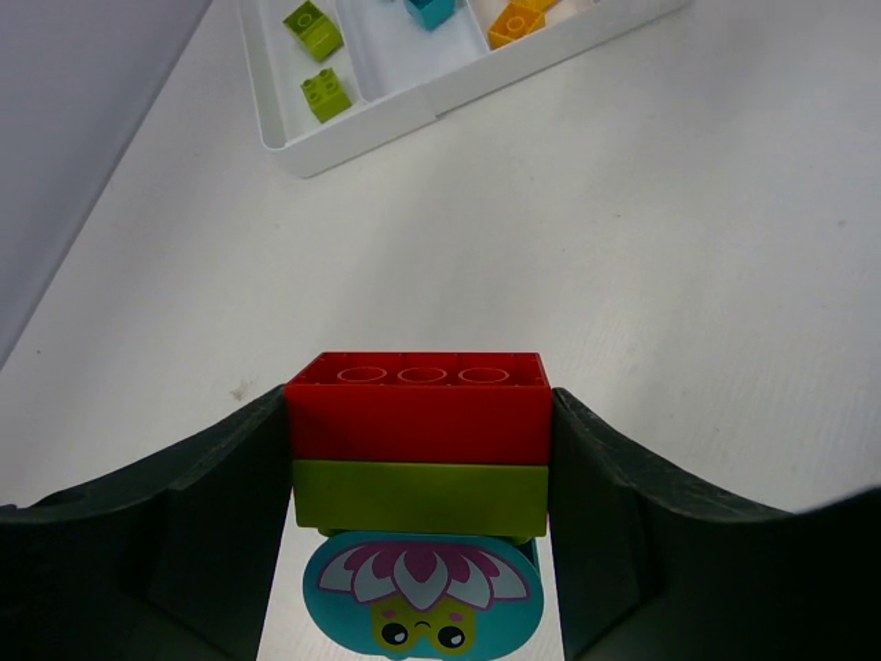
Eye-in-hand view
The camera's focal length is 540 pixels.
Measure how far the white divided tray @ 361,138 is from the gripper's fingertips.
333 mm away.
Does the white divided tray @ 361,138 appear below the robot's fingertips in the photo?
No.
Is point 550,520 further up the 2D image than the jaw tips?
No.
